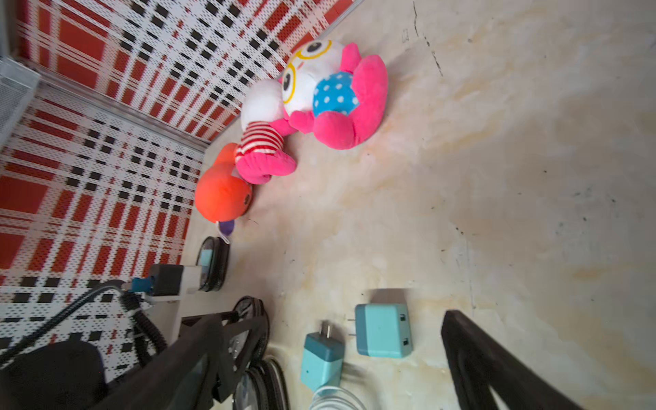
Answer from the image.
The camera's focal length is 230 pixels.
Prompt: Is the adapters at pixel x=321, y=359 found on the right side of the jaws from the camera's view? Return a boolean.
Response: false

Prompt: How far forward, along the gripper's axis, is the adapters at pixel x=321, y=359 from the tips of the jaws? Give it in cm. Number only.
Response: 8.4

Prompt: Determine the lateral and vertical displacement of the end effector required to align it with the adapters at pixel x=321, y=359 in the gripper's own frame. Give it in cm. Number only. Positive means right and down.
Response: -1.0, 15.7

